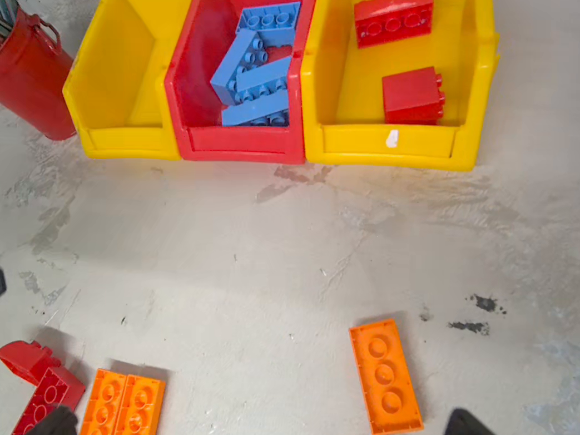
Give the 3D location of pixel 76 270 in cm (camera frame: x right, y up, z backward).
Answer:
(-22.0, -5.1, -36.9)

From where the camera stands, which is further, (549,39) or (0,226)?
(0,226)

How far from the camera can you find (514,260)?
0.27m

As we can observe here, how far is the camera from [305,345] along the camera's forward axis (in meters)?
0.28

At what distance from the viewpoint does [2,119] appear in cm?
50.2

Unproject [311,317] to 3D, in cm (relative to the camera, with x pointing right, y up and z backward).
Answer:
(1.5, -7.2, -29.0)

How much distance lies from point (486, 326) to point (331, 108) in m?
0.19

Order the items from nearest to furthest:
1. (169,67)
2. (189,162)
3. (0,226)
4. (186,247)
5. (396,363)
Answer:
(396,363) → (169,67) → (186,247) → (189,162) → (0,226)

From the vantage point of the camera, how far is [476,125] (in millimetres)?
255

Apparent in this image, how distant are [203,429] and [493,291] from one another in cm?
22.9

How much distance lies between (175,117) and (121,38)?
0.516 feet

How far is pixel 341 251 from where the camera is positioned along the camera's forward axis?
0.30m

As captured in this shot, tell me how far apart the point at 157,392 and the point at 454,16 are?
38.8 cm

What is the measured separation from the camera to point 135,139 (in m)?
0.35

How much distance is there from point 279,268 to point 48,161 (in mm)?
333

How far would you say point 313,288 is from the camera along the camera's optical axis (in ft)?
0.97

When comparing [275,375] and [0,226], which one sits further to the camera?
[0,226]

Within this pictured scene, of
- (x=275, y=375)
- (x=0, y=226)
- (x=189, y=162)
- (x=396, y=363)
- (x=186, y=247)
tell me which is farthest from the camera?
(x=0, y=226)

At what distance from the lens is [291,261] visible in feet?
1.02

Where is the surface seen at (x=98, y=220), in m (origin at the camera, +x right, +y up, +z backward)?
(-0.204, -0.003, -0.384)

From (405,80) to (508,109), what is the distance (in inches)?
3.25

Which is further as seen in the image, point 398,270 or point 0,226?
point 0,226

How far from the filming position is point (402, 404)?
24.3 centimetres
